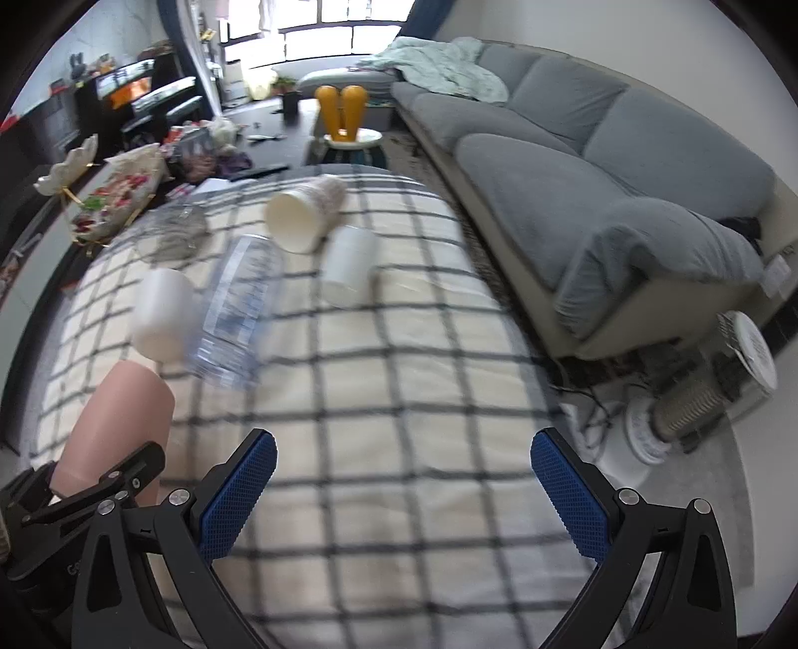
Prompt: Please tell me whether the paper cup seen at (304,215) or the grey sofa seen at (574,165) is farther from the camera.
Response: The grey sofa.

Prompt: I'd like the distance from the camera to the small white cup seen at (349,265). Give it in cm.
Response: 25.8 centimetres.

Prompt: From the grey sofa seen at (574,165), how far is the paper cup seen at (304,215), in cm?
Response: 99.4 centimetres.

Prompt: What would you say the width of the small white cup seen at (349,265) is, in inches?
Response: 1.8 inches.

